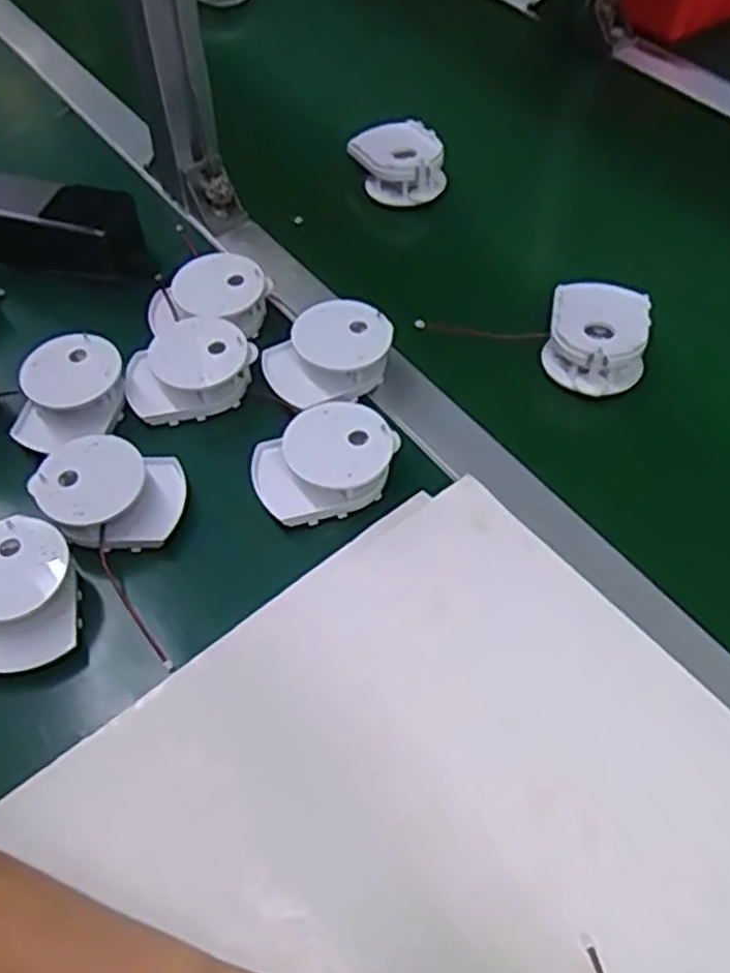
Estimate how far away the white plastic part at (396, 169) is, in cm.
65.4
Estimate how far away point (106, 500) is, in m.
0.462
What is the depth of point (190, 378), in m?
0.515
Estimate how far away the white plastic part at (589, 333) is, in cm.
53.4
